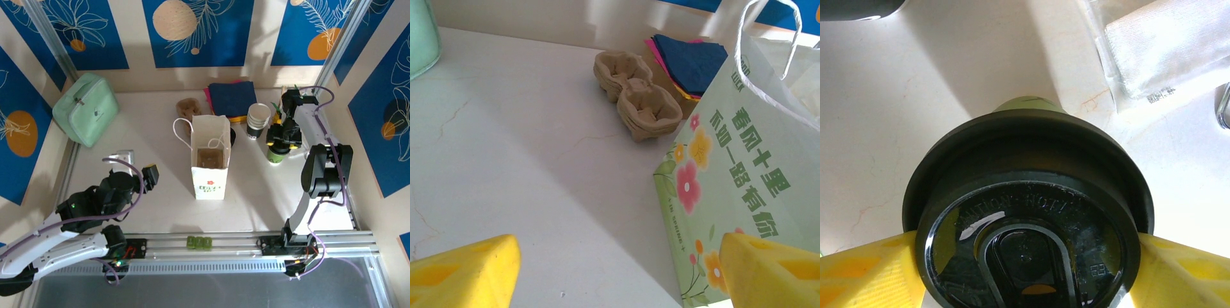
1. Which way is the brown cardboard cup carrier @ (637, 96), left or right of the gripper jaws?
Right
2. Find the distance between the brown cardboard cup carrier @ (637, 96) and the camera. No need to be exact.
18 inches
